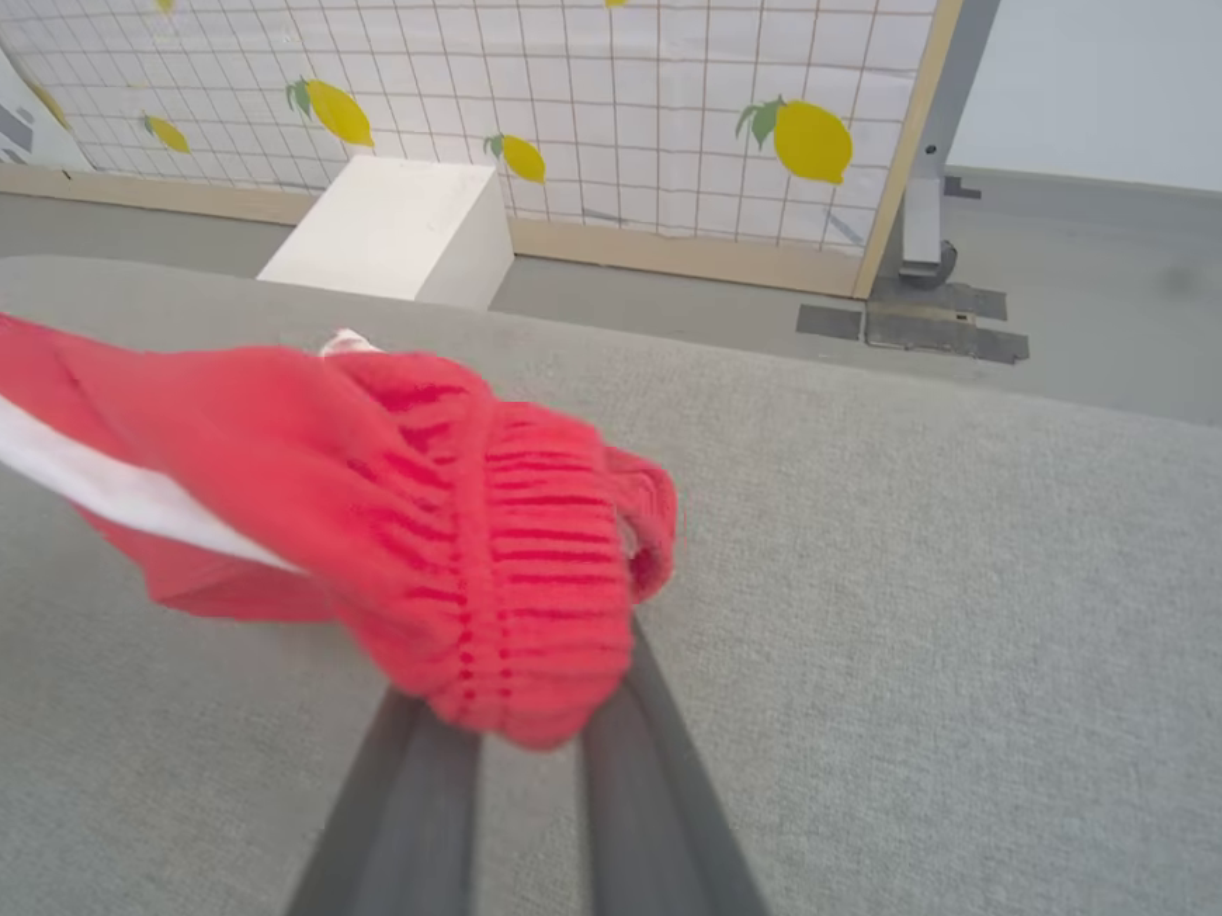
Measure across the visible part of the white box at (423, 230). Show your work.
Actual size ≈ 26.2 cm
Edge pixels: (308, 215), (510, 242)
Apparent size = √((510 - 308)² + (242 - 215)²) = 204 px
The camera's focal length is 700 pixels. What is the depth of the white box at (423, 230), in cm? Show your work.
Distance = focal length × actual size / apparent size = 700 × 26.2 / 204 = 89.9 cm
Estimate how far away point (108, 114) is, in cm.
106.1
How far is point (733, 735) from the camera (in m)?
0.257
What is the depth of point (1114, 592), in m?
0.270
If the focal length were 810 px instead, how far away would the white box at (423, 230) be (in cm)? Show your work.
Distance = focal length × actual size / apparent size = 810 × 26.2 / 204 = 104.0 cm
